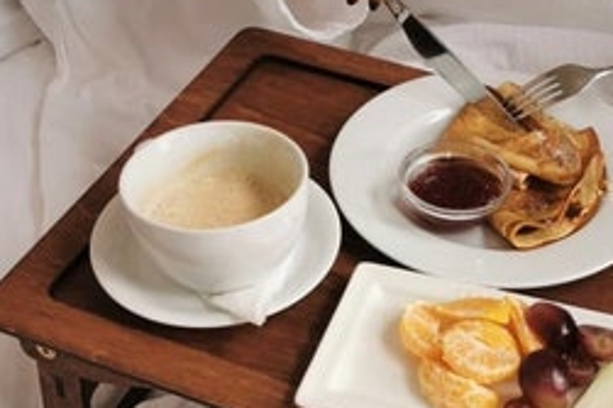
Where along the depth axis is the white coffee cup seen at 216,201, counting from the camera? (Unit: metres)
0.764 m
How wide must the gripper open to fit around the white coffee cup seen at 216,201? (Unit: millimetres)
108 mm
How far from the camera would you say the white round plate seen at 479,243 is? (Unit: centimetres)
82.1 cm
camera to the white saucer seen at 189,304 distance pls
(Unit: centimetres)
75.0 cm
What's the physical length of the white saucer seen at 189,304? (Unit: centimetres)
14.4 cm
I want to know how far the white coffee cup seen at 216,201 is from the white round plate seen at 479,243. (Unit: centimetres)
17.2 cm
